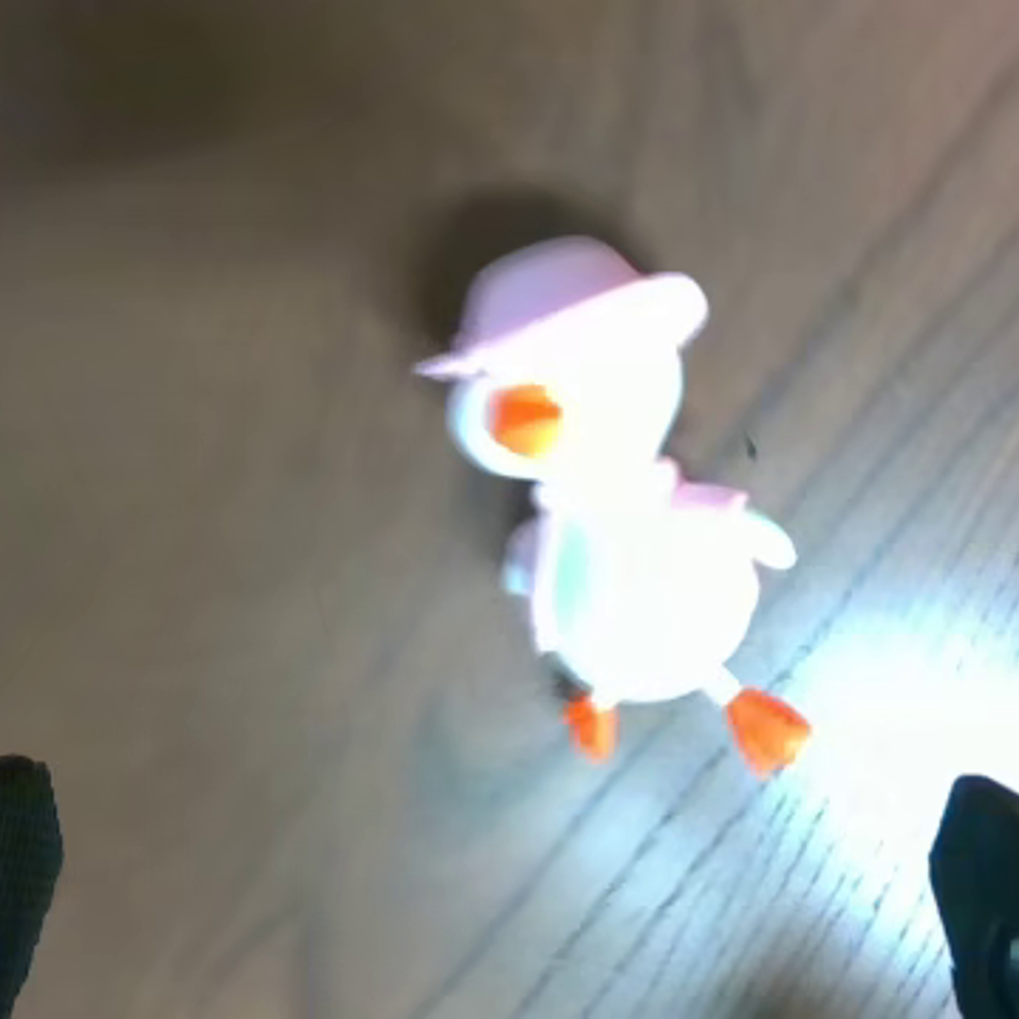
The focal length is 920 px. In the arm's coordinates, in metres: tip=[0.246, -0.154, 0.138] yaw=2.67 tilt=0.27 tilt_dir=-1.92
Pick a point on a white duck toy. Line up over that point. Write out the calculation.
White duck toy: pixel (618, 539)
Spot straight below the gripper: (503, 546)
Error right in the image ≈ 0.026 m
Error up in the image ≈ 0.010 m
Image right, in the arm's axes = (cos(yaw), sin(yaw)) = (cos(2.67), sin(2.67)) = (-0.891, 0.454)
Image up, in the arm's axes = (-sin(yaw), cos(yaw)) = (-0.454, -0.891)
Move = error right × image right + error up × image up = 0.026 × (-0.891, 0.454) + 0.010 × (-0.454, -0.891) = (-0.028, 0.003) m
Goal = tip + move = (0.246, -0.154) + (-0.028, 0.003) = (0.218, -0.151) m
Length of the move = √((-0.028)² + 0.003²) = 0.028 m
Already lined up (within 0.02 m)? 0.028 ≥ 0.02, so no
